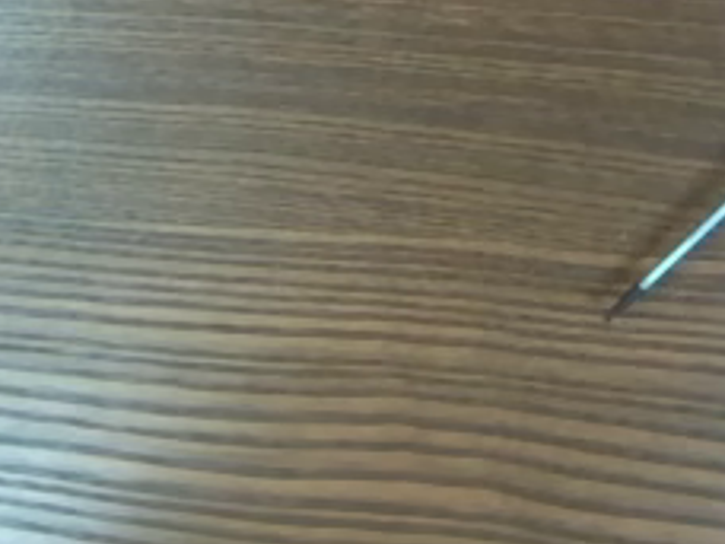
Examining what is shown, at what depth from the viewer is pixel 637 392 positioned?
29.2 centimetres

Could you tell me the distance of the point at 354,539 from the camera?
31.6cm

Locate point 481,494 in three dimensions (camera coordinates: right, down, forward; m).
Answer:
(0.033, 0.062, 0.306)

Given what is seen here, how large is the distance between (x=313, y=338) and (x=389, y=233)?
0.04 meters

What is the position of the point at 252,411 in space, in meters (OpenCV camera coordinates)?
(-0.033, 0.041, 0.310)

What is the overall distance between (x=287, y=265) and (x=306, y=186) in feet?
0.08

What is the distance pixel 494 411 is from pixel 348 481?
0.05 metres

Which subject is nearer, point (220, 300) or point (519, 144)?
point (519, 144)

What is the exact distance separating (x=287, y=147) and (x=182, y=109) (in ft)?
0.10

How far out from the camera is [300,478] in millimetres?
313

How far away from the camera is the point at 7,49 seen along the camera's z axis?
29.1 centimetres

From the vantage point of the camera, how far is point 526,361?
0.29m

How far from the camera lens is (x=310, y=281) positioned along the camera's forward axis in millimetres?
297

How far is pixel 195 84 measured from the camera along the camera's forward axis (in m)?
0.29

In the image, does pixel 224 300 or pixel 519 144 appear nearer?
pixel 519 144

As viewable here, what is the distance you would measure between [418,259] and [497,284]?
0.02m

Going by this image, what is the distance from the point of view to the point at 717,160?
10.70 inches

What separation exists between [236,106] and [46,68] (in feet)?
0.19

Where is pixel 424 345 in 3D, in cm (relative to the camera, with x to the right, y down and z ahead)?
(1.7, 2.0, 29.7)

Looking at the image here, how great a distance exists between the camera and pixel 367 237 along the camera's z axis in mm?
291
